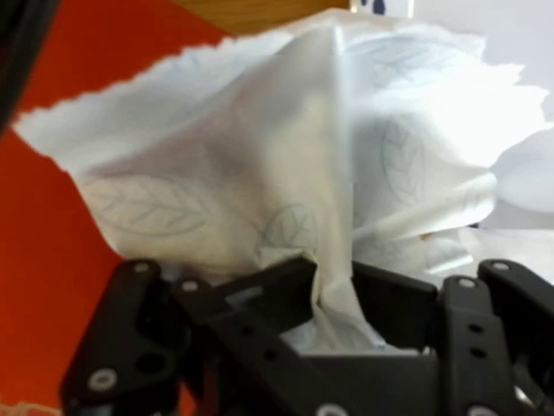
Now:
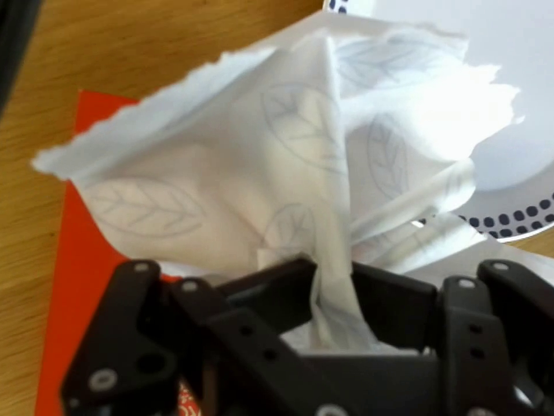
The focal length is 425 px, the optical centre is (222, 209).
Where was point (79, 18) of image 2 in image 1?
out of view
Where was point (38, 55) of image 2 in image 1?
out of view
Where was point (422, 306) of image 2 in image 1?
on the gripper
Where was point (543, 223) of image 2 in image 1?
out of view
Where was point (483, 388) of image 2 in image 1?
on the gripper
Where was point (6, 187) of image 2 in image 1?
out of view
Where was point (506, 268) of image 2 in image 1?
on the gripper
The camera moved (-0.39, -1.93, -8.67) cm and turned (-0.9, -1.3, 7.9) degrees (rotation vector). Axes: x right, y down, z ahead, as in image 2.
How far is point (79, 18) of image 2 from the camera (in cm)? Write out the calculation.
Match in image 1: out of view, so can't triangulate
Depth by eye ≈ 25.0 cm
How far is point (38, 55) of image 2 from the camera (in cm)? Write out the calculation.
Match in image 1: out of view, so can't triangulate
Depth by eye ≈ 24.7 cm
